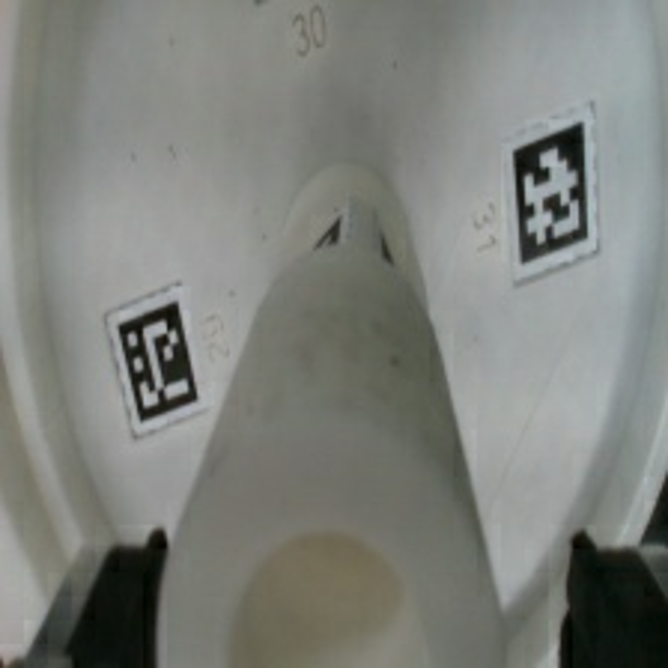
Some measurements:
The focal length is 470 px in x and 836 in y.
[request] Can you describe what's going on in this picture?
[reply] A pale, round-ended post points toward the camera from a large, light grey rounded surface. Square black-and-white markers are stuck to that surface, with faint handwritten numbers near them. Dark gripper fingers show at the lower left and lower right edges.
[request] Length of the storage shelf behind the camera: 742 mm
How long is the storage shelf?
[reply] 742 mm
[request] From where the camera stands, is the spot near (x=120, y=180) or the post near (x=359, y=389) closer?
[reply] The post.
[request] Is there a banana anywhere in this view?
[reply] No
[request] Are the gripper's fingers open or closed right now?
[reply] Open, spread wide apart
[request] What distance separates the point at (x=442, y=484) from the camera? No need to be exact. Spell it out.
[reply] Two inches.
